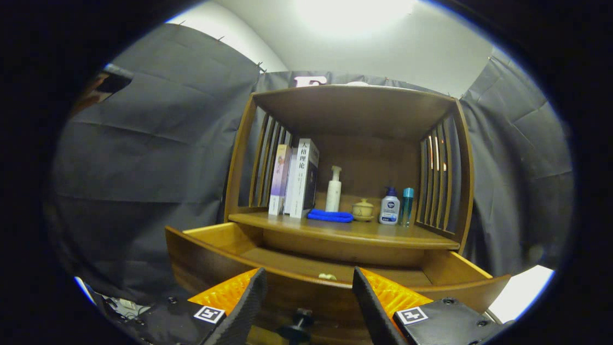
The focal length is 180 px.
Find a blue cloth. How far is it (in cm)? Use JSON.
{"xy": [328, 216], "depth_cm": 52.5}
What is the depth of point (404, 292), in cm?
9.1
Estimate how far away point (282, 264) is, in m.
0.397
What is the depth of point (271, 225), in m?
0.374
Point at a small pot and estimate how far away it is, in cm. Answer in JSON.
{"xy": [362, 208], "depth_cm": 56.8}
